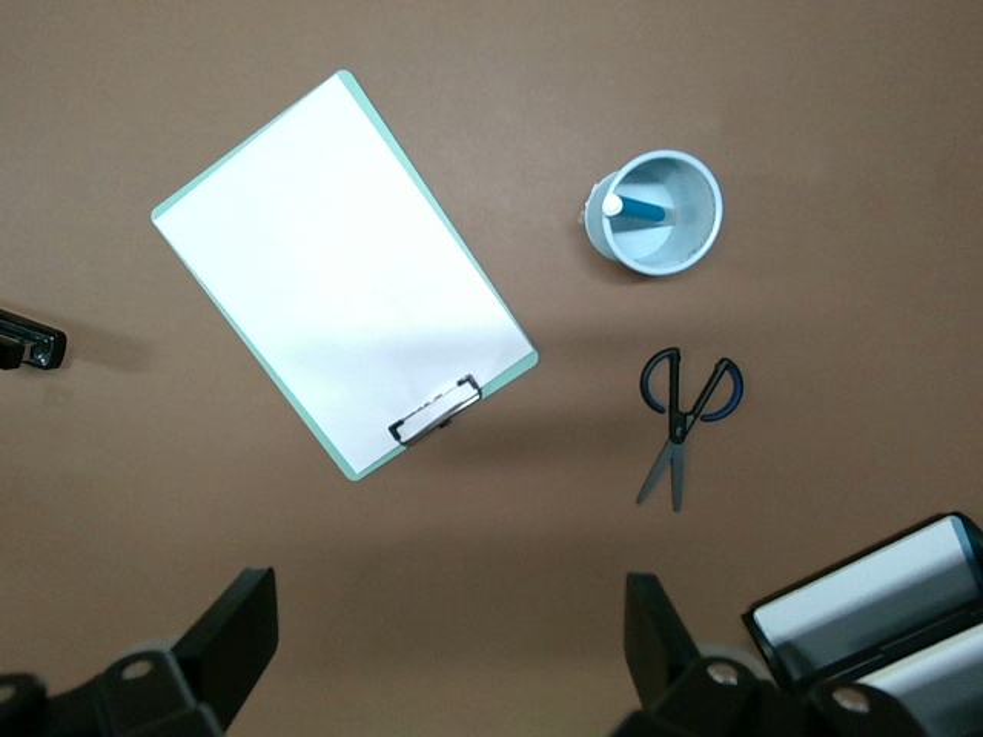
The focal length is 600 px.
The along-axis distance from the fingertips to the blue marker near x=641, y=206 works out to 12.5 in.
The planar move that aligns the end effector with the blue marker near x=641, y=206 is 5.0 in to the right and 6.0 in up.
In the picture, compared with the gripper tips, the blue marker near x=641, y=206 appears higher.
